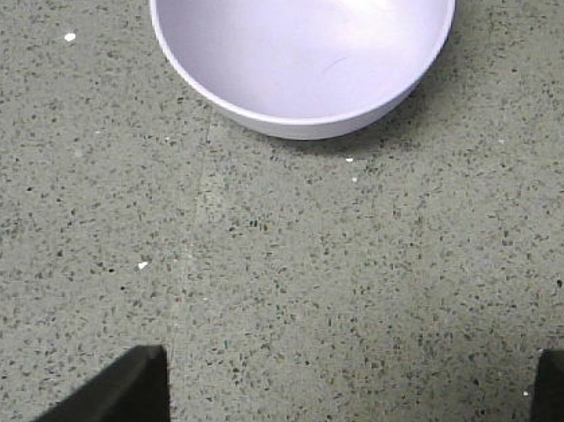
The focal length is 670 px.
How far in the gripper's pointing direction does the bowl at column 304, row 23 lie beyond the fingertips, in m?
Estimated 0.258m.
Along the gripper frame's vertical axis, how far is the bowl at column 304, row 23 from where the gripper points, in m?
It's 0.047m up.
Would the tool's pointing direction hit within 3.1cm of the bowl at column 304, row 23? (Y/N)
N
